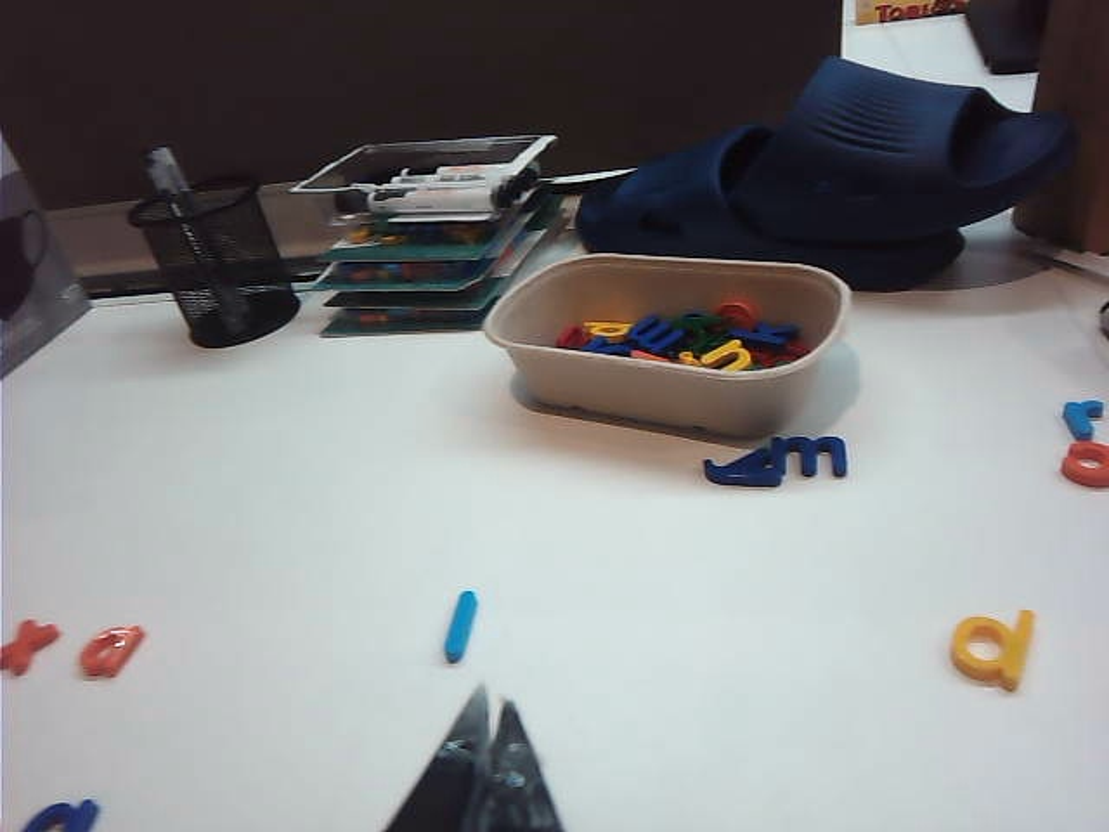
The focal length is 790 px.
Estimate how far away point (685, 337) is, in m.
0.45
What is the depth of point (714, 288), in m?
0.45
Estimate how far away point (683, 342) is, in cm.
45.2
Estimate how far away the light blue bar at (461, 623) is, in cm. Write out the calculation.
Physical size ≈ 3.3 cm
Edges: (448, 663), (473, 589)
Size in the image = √((473 - 448)² + (663 - 589)²) = 78 px
Distance = focal length × physical size / size in the image = 790 × 3.3 / 78 = 33.4 cm
